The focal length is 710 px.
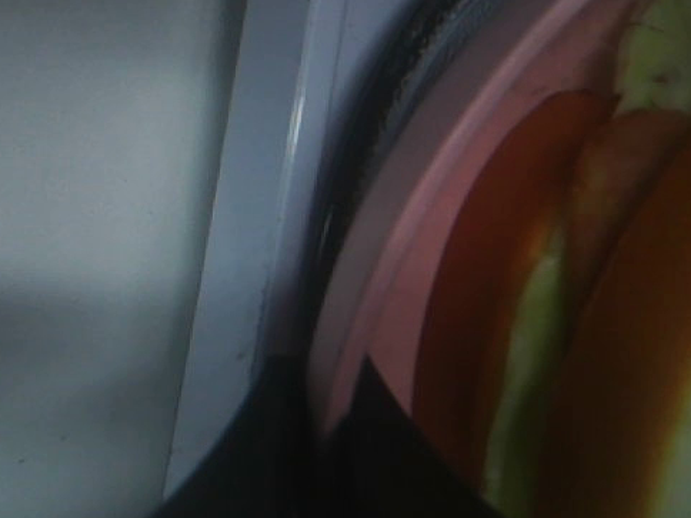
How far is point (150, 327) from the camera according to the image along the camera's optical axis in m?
0.184

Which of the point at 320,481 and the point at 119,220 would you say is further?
the point at 119,220

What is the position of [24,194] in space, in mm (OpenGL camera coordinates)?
(-74, 15, -162)

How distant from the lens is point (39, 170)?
164mm

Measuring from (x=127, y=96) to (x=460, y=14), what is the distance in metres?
0.083

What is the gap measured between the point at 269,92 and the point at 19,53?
58mm

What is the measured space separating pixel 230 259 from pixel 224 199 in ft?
0.052

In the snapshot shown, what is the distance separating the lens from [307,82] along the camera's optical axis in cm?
15.0

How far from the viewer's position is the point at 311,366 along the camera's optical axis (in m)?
0.106

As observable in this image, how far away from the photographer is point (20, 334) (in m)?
0.164

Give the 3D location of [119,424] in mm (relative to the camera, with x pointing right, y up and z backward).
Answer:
(-57, -42, -181)

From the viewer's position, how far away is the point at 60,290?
169mm

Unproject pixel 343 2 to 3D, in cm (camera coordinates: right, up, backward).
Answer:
(0.0, 5.6, -15.3)

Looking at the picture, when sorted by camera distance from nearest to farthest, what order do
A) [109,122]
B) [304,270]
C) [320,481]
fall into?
[320,481], [304,270], [109,122]

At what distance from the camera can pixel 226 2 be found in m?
0.189

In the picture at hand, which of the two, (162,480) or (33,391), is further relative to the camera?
(162,480)

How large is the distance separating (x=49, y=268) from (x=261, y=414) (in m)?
0.095

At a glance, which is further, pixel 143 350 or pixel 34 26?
pixel 143 350

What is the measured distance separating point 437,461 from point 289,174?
7.8 centimetres

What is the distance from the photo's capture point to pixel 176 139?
0.602 ft

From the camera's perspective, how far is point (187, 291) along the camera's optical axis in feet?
0.620

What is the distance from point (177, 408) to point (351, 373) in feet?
0.271

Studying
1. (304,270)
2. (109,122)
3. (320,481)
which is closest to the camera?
(320,481)
